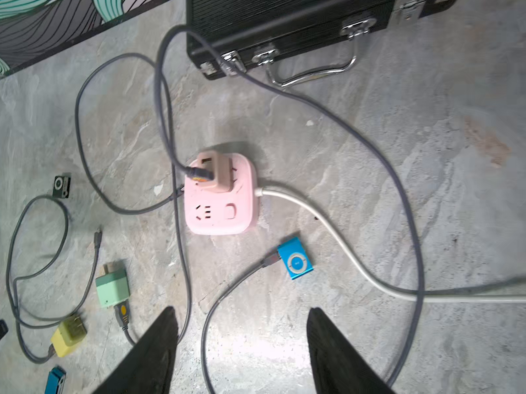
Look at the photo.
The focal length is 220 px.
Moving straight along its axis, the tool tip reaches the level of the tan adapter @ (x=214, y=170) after seven inches.
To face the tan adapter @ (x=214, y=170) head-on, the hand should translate one inch to the left and zero inches up.
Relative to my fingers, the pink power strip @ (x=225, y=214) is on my left.
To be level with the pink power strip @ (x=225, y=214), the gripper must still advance seven inches.
